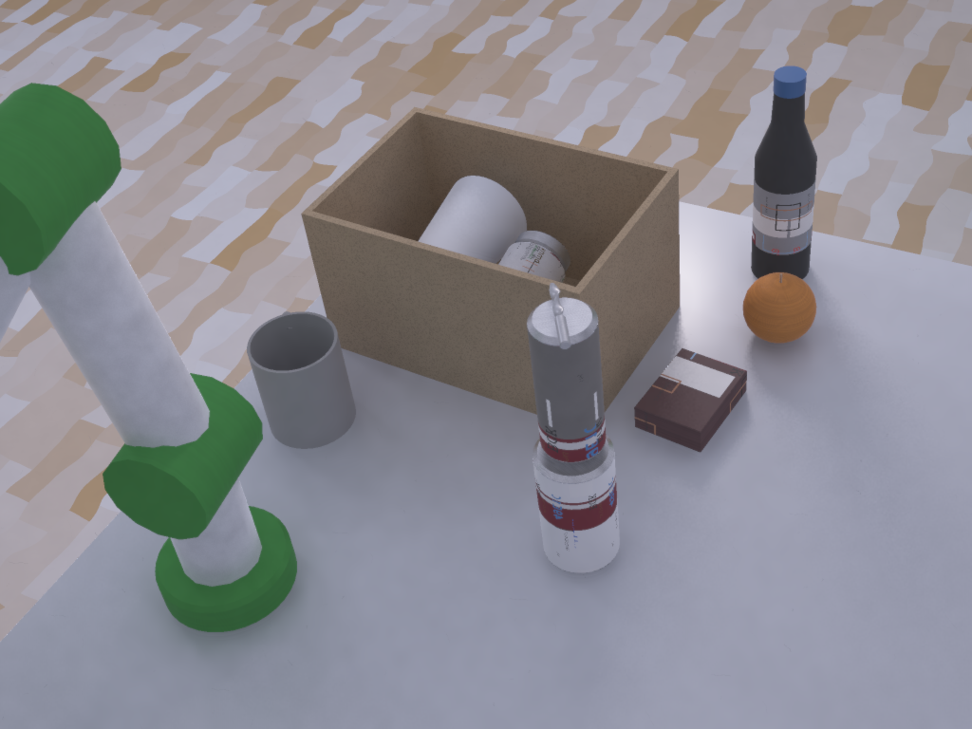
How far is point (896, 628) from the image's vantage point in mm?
1066

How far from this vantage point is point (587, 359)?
99.5 centimetres

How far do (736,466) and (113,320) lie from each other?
0.57 metres

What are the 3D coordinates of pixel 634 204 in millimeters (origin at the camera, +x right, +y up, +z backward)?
(145, 157, -1313)

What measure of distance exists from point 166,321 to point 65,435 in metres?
0.32

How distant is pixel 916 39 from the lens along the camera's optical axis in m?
3.07

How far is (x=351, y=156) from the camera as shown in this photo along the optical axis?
2968mm

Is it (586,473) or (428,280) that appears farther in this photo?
(428,280)

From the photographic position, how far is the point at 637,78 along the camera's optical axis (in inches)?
121.18

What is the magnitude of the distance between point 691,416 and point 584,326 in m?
0.28

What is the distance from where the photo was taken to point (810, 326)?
4.262ft

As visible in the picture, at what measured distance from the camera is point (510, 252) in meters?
1.30

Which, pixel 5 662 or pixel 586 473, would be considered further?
pixel 5 662

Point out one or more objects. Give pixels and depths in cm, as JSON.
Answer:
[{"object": "box", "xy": [690, 400], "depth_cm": 124.0}, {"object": "bottle", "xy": [784, 183], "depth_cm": 130.1}]

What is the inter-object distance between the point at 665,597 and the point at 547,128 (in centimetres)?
198.5

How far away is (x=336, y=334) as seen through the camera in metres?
1.25

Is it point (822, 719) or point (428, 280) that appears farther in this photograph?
point (428, 280)

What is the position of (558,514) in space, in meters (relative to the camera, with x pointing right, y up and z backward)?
(0.059, -0.121, -1.089)
